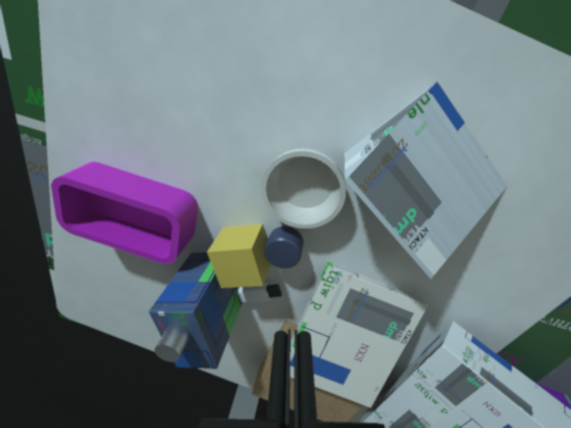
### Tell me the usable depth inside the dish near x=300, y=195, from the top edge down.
Roughly 16 mm.

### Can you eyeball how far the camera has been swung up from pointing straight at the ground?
Roughly 31 deg.

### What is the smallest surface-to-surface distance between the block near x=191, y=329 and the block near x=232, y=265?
Roughly 4 mm.

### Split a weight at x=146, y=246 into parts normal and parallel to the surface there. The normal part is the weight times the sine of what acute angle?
Roughly 0 deg.

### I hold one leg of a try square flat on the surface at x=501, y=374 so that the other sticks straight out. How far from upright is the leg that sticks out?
Roughly 90 deg.

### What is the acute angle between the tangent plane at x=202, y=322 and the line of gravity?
Roughly 1 deg.

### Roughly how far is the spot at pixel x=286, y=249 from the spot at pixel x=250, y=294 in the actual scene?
Roughly 75 mm.

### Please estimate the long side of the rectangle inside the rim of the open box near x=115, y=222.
Roughly 90 mm.

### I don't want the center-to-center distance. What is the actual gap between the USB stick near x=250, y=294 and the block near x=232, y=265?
Roughly 26 mm.

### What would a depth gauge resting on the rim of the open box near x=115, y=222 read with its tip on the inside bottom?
Roughly 28 mm.

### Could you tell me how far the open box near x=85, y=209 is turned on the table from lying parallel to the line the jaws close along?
Roughly 16 deg.

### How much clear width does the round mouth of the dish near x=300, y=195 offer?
Roughly 53 mm.

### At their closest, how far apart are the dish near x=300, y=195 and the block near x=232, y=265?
Roughly 23 mm.

